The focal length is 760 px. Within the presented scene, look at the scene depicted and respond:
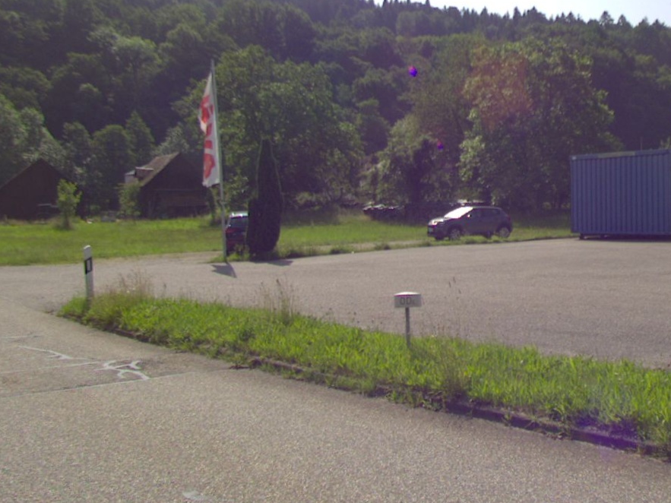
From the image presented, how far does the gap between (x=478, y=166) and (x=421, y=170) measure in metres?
5.89

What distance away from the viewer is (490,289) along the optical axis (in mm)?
13450

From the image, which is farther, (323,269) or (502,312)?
(323,269)

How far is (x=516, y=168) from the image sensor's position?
4868 centimetres

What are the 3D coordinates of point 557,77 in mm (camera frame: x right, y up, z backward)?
(14632, 11170, -48152)

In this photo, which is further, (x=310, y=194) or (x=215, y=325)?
(x=310, y=194)

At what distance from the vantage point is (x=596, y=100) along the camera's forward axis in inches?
1904

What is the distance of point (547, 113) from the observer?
48.9 metres

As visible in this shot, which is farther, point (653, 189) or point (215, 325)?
point (653, 189)

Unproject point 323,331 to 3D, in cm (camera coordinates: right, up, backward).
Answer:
(-11, -95, -952)

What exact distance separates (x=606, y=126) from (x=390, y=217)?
1754 cm

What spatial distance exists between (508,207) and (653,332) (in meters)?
48.1

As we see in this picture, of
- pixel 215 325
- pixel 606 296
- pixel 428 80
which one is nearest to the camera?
pixel 215 325

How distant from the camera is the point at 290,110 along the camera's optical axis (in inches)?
2703

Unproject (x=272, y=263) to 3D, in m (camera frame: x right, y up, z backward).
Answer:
(-1.80, -0.33, -23.38)

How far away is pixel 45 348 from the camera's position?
36.5 feet

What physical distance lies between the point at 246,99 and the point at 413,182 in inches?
742

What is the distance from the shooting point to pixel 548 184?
48125 millimetres

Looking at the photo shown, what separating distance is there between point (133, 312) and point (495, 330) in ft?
19.7

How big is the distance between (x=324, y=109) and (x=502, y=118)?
1006 inches

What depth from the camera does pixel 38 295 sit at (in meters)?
18.6

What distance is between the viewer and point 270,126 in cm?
7086

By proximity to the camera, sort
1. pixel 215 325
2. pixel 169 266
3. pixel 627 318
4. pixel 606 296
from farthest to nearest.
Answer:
pixel 169 266 → pixel 606 296 → pixel 215 325 → pixel 627 318
